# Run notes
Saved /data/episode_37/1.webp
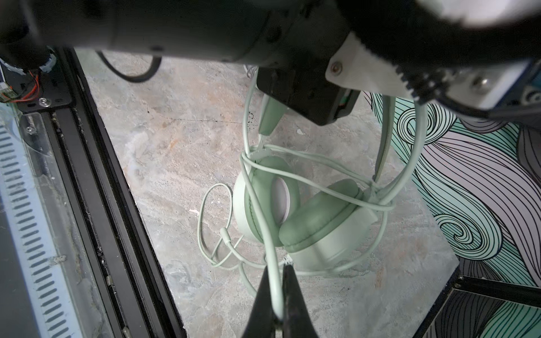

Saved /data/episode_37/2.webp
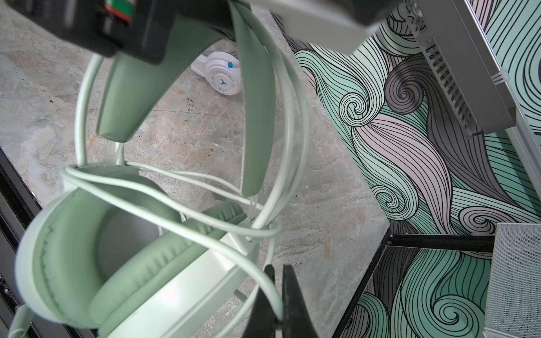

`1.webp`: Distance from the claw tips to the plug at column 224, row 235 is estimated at 0.317 metres.
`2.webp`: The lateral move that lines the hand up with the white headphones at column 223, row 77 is 0.120 metres to the left.
